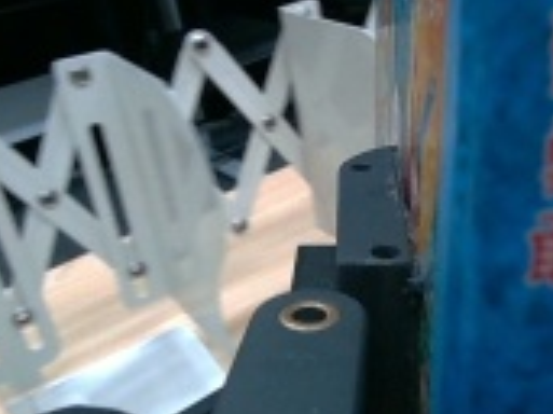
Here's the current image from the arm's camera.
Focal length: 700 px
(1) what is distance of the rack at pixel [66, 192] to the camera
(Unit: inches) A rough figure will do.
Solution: About 13 inches from the camera.
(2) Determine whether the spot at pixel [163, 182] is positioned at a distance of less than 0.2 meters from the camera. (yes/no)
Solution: No
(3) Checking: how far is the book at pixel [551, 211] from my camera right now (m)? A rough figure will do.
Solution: 0.05 meters from the camera.
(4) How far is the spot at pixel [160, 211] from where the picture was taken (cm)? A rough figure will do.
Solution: It's roughly 34 centimeters from the lens.
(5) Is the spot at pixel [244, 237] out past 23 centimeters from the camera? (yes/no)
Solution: Yes
